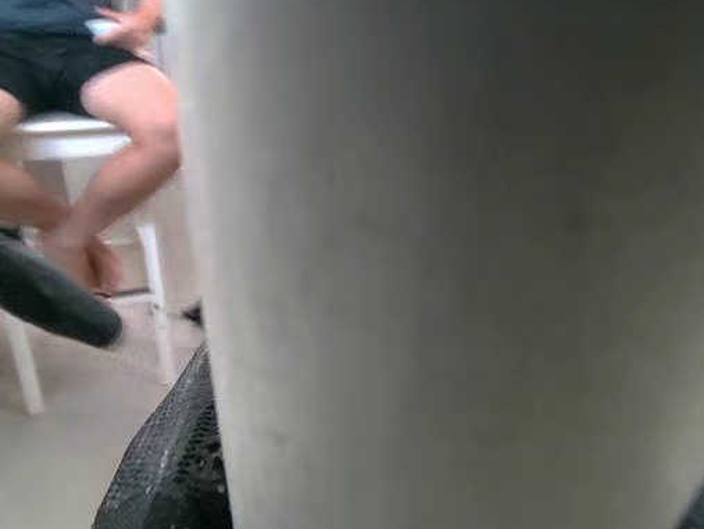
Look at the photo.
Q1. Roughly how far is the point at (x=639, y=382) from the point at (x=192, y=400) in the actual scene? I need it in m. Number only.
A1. 0.050

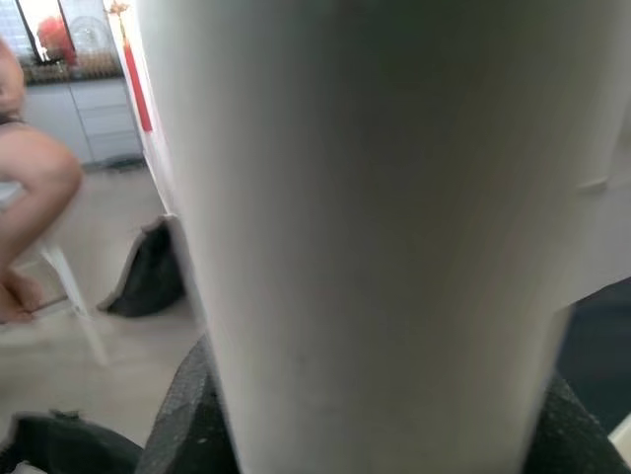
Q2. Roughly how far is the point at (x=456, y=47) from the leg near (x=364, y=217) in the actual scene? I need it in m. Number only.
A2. 0.022

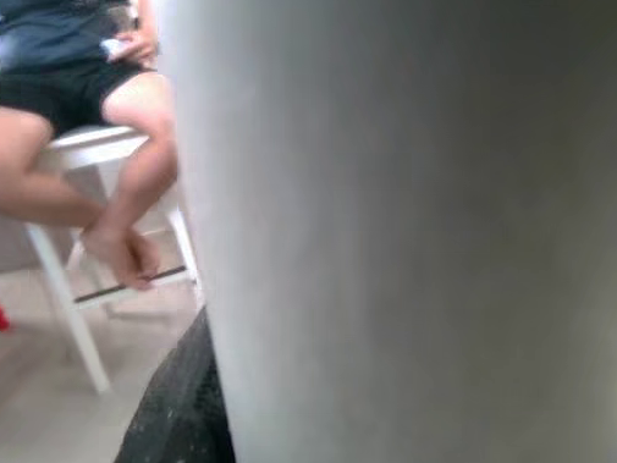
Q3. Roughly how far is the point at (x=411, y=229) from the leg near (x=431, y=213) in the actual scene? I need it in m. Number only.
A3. 0.003

